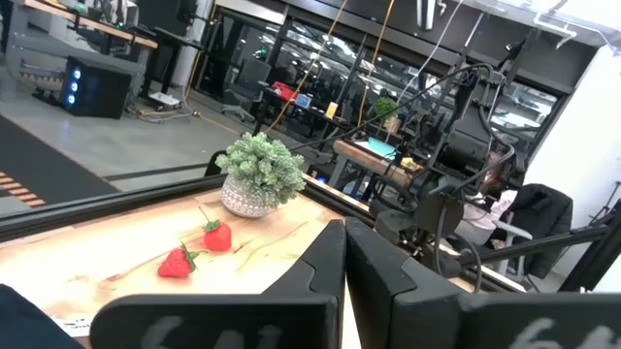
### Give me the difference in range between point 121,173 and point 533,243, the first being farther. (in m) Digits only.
1.50

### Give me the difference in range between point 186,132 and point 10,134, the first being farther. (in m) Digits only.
1.60

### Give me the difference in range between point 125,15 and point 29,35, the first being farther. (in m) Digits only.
0.57

